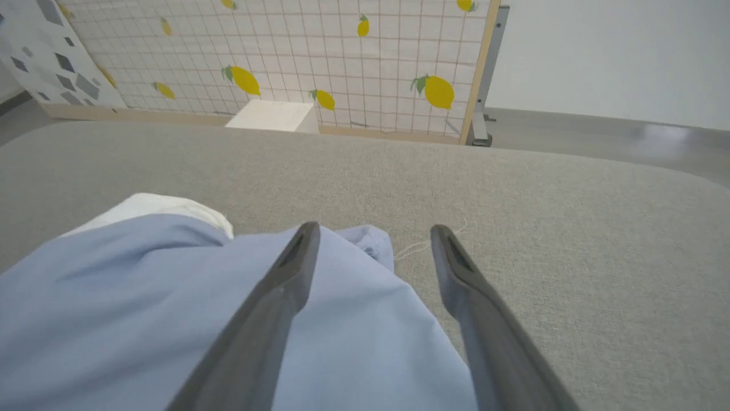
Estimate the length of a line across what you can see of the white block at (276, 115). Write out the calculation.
True span ≈ 24.0 cm
Edge pixels: (238, 113), (316, 118)
Span in pixels = sqrt((316 - 238)^2 + (118 - 113)^2) = 78 px
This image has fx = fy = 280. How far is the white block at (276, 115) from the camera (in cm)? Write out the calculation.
Depth = focal length * true span / span in pixels = 280 * 24.0 / 78 = 86.2 cm
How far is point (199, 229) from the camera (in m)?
0.22
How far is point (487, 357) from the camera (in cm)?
6.2
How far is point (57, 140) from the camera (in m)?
0.40
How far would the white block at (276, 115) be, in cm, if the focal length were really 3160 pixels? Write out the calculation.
Depth = focal length * true span / span in pixels = 3160 * 24.0 / 78 = 972.3 cm
